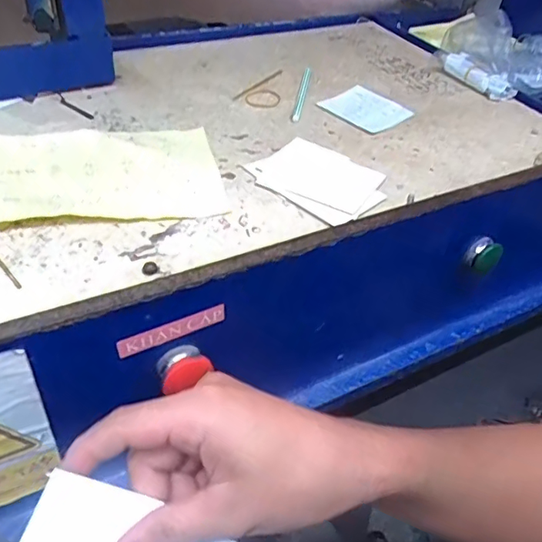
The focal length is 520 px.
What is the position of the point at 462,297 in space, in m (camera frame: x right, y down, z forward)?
(0.226, 0.031, 0.610)

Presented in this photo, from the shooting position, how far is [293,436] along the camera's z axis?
25.8 cm

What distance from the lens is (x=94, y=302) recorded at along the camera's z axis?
1.077ft

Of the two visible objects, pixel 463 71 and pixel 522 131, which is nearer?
pixel 522 131

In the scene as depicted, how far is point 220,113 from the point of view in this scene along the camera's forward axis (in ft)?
1.84

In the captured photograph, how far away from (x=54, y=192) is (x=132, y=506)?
0.893 ft

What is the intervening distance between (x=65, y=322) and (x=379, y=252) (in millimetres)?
264

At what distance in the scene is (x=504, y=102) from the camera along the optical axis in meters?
0.63

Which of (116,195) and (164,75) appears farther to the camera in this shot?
(164,75)

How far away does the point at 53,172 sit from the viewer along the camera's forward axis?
0.46 m

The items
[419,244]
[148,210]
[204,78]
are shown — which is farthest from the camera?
[204,78]

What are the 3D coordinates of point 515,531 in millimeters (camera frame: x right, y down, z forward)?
(154, 164, 326)

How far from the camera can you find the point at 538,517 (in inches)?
12.86

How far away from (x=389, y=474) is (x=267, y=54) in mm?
569

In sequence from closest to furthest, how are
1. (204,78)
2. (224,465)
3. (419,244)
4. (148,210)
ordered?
(224,465) < (148,210) < (419,244) < (204,78)

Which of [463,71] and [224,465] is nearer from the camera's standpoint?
[224,465]

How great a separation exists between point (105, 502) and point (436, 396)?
0.51 metres

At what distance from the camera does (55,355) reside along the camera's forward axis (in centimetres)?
33.0

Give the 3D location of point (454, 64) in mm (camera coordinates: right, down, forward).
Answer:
(242, -272, 682)

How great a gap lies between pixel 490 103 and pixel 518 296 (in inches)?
9.53

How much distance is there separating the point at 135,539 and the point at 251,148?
0.37 m

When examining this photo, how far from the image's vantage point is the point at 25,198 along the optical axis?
41.9 centimetres

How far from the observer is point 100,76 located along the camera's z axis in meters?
0.58
